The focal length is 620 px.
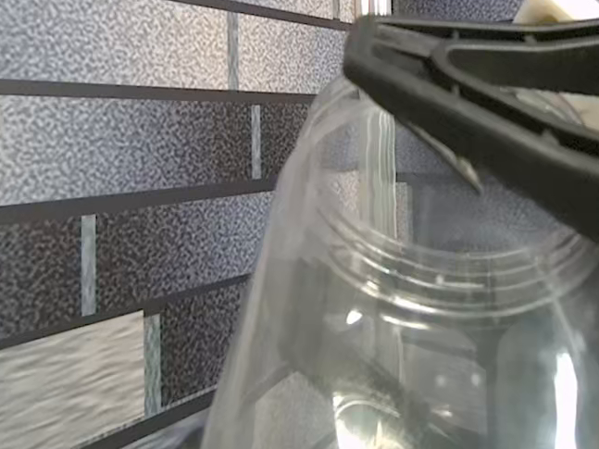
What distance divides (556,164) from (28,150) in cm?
47.4

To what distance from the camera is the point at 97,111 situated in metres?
0.53

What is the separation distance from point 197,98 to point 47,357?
0.738ft

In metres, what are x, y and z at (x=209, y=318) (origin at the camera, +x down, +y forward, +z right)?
(0.075, 0.630, -0.074)

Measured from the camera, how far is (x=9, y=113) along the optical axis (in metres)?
0.49

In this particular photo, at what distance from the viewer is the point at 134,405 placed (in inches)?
23.02

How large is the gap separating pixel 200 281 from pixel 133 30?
0.22 m

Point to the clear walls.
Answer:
(425, 411)

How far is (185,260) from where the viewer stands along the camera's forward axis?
1.988ft

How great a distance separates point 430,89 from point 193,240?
52.5 cm

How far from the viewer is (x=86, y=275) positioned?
54.4cm

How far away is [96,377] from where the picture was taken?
559 millimetres

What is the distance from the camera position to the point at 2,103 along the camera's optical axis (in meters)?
0.48

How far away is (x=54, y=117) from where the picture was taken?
512mm

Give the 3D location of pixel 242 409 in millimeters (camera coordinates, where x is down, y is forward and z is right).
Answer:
(22, 92, -6)
